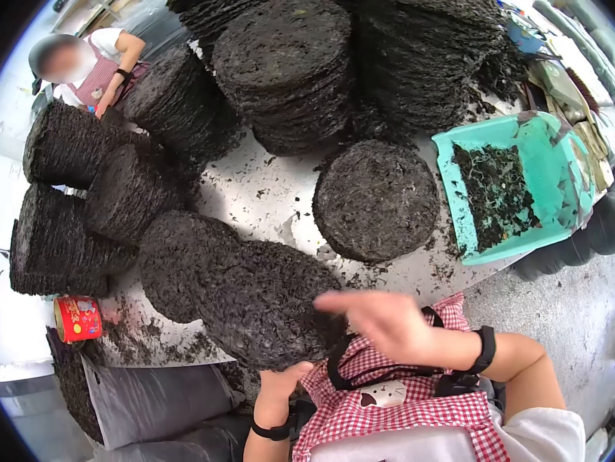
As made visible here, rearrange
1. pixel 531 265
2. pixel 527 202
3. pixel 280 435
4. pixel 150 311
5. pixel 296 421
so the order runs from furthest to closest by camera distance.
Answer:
pixel 531 265
pixel 150 311
pixel 527 202
pixel 296 421
pixel 280 435

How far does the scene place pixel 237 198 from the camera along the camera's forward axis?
18.50 inches

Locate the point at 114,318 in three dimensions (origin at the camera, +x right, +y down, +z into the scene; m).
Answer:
(-0.626, 0.268, 0.527)

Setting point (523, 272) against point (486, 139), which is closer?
point (486, 139)

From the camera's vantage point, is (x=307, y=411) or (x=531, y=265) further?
(x=531, y=265)

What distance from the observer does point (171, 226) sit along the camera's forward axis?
37.2 cm

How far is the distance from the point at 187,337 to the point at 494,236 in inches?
27.03

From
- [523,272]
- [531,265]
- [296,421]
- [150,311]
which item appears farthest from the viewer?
[523,272]

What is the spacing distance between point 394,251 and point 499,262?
23.2cm

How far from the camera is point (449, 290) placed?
1.180 feet

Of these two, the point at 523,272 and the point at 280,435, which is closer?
the point at 280,435

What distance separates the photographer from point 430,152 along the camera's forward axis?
15.43 inches

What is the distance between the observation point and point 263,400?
26.1 centimetres

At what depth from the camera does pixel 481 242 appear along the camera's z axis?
0.346 meters

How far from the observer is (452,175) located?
1.213ft

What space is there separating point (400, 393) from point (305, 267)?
0.766ft

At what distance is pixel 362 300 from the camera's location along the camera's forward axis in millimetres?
222

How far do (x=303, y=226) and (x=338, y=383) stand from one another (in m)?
0.291

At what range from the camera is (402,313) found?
211mm

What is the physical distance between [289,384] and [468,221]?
1.281 ft

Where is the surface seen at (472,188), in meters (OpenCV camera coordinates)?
(0.305, -0.082, 0.356)

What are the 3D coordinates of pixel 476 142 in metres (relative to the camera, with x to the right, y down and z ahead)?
(0.336, -0.183, 0.362)

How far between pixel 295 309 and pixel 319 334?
0.041m
